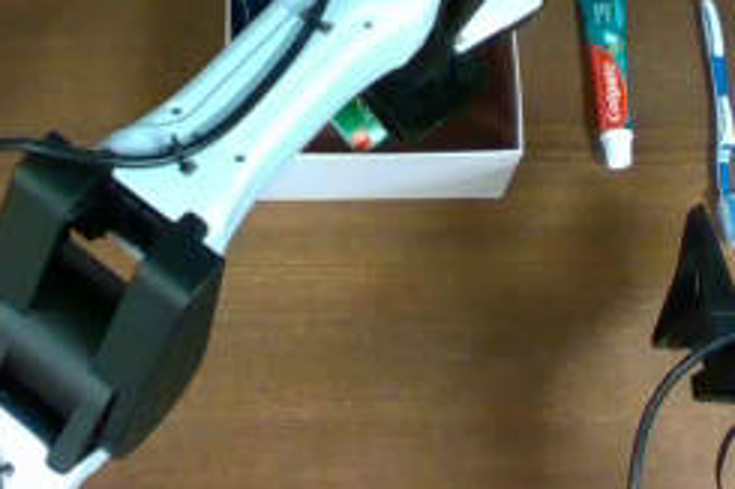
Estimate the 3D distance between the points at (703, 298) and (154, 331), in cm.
32.3
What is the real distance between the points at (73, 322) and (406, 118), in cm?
29.7
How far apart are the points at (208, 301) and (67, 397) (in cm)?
8.2
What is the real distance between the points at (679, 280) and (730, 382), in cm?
6.4
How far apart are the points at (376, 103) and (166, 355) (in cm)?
31.5
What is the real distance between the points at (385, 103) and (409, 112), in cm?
1.5
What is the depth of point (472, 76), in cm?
81.0
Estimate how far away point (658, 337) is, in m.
0.750
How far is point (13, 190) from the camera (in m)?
0.541
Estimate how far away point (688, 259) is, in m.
0.760
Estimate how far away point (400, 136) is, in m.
0.821
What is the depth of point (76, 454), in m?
0.571
